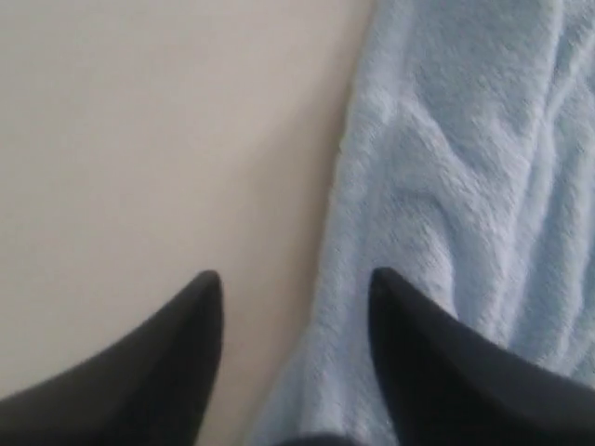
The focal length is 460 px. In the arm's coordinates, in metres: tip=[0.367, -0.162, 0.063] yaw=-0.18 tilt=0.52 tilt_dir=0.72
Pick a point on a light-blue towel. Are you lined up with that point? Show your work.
Light-blue towel: at (463, 190)
Spot straight below the gripper: (239, 284)
Offset right in the image: about 0.096 m
Offset up in the image: about 0.040 m
Image right, in the arm's axes = (cos(yaw), sin(yaw)) = (cos(-0.18), sin(-0.18)) = (0.984, -0.179)
Image up, in the arm's axes = (-sin(yaw), cos(yaw)) = (0.179, 0.984)
Move = offset right * image right + offset up * image up = 0.096 * (0.984, -0.179) + 0.040 * (0.179, 0.984) = (0.102, 0.022) m
Goal = tip + move = (0.367, -0.162) + (0.102, 0.022) = (0.469, -0.140) m
Length of the move = sqrt(0.102^2 + 0.022^2) = 0.104 m
Lined up (within 0.02 m)? 0.104 >= 0.02, so no
